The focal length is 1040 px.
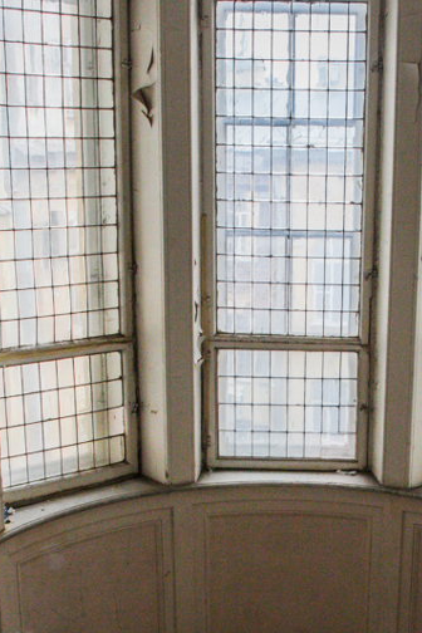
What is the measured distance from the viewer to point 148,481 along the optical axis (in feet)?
21.1

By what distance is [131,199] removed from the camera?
629cm

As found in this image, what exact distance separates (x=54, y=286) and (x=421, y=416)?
231 centimetres

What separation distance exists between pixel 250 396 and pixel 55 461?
131cm

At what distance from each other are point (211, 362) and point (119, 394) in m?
0.61

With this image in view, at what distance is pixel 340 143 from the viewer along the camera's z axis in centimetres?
632

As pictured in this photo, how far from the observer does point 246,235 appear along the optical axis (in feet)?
21.2

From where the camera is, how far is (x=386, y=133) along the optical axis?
613 cm

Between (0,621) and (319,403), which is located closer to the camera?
(0,621)

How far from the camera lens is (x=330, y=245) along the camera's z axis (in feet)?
21.1

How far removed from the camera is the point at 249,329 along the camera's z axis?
657 centimetres

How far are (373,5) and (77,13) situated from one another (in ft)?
5.49

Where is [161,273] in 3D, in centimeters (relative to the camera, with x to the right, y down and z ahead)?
(-28, -24, 615)

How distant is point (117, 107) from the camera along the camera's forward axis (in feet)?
20.3

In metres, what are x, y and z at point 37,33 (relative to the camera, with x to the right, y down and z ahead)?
(-0.92, -1.49, 5.86)

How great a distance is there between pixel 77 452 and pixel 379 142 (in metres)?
2.59

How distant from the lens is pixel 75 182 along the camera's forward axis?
6082mm

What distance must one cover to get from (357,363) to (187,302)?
3.80 feet

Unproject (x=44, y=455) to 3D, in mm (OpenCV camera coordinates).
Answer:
(-976, 821, 6125)
